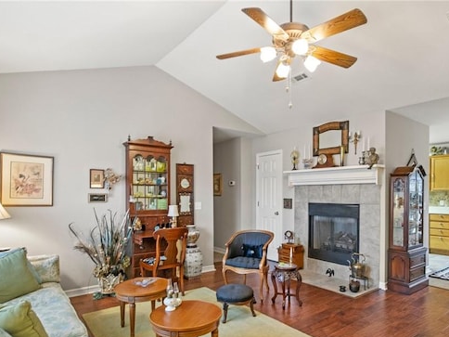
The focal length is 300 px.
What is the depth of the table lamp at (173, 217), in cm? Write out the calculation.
Endpoints: (174, 204), (171, 227)
Real size ≈ 37.9 cm
Apparent size = √((174 - 171)² + (227 - 204)²) = 23 px
Depth = focal length × real size / apparent size = 300 × 37.9 / 23 = 494.3 cm
